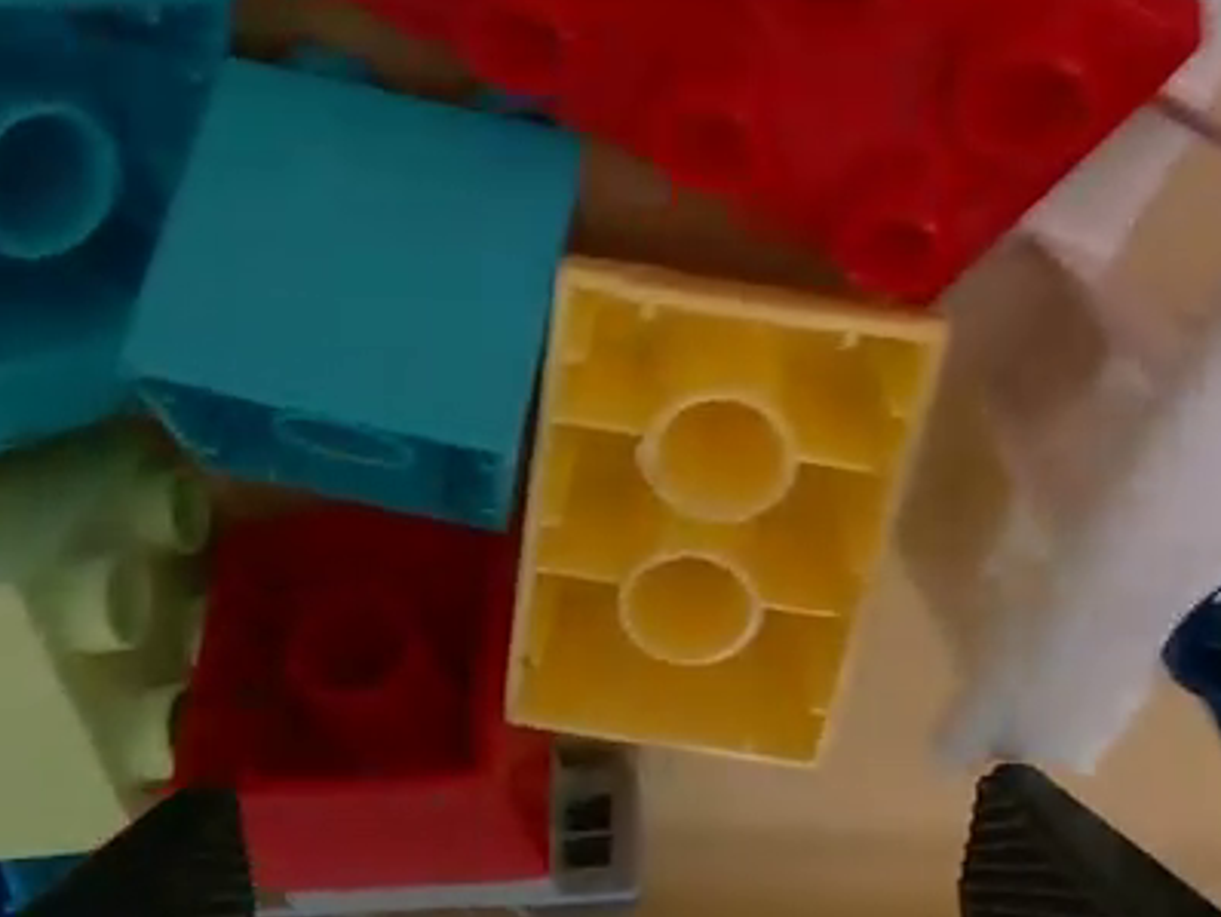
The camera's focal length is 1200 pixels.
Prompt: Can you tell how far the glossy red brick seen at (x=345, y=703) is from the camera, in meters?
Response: I'd say 0.116 m.

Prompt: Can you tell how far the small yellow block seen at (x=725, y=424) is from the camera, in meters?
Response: I'd say 0.105 m.

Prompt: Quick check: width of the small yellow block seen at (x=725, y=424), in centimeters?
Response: It's about 3.1 cm across.

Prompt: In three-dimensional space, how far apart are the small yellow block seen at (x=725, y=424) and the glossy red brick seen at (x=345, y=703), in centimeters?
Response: Approximately 4.6 cm.

